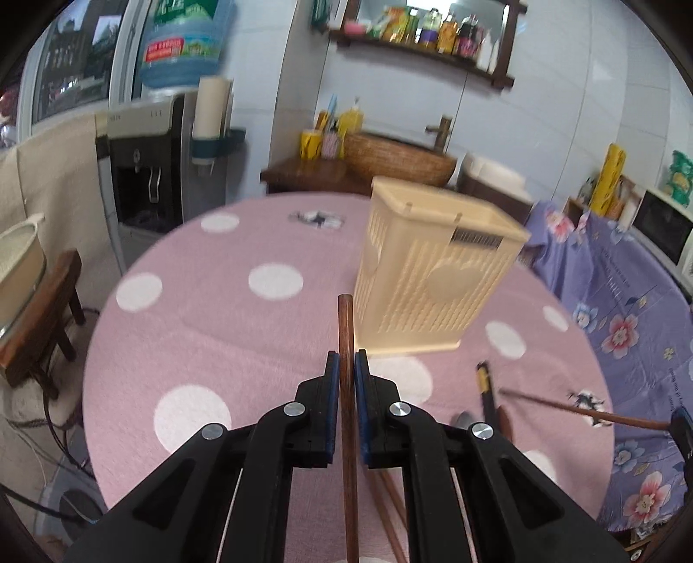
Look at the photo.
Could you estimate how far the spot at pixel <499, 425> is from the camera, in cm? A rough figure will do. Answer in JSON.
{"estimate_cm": 21}

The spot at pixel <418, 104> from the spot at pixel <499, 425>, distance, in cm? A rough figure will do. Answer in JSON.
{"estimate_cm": 113}

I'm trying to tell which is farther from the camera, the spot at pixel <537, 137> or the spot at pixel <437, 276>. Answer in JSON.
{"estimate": "spot at pixel <537, 137>"}

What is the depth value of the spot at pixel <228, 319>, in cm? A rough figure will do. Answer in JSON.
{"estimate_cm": 26}

